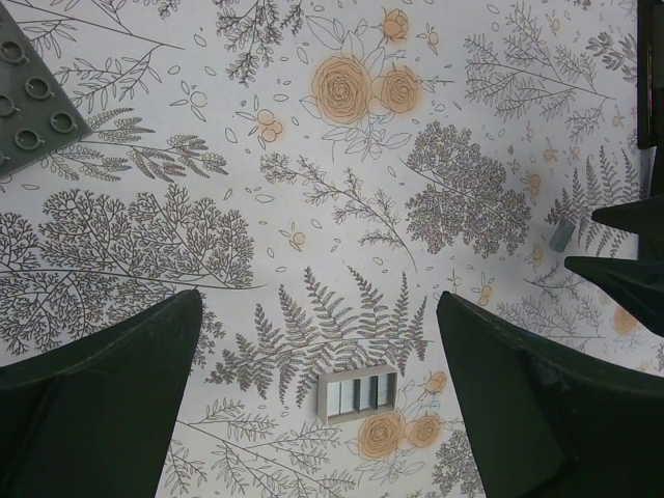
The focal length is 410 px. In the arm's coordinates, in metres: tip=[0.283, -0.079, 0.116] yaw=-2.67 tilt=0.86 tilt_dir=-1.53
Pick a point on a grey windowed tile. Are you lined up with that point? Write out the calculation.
Grey windowed tile: at (358, 392)
Where the gripper would land if it went straight down: (248, 266)
Offset right in the picture ≈ 0.070 m
Offset up in the picture ≈ -0.087 m
Picture right, in the arm's axes = (cos(yaw), sin(yaw)) = (cos(-2.67), sin(-2.67)) = (-0.891, -0.454)
Picture up, in the arm's axes = (-sin(yaw), cos(yaw)) = (0.454, -0.891)
Move = offset right · picture right + offset up · picture up = 0.070 · (-0.891, -0.454) + (-0.087) · (0.454, -0.891) = (-0.102, 0.046) m
New position = tip + move = (0.283, -0.079) + (-0.102, 0.046) = (0.181, -0.033) m
Distance to move = √((-0.102)² + 0.046²) = 0.112 m
Lined up (within 0.02 m)? 0.112 ≥ 0.02, so no
